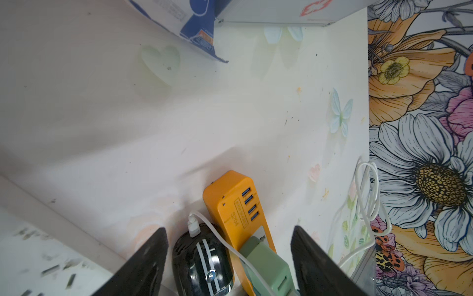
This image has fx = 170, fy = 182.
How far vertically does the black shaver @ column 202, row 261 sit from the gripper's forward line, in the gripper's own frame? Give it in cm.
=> 7.6 down
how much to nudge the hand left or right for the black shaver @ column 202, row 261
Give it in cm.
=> 2.7 to the left
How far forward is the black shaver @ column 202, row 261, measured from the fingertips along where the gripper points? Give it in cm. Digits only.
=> 3.0
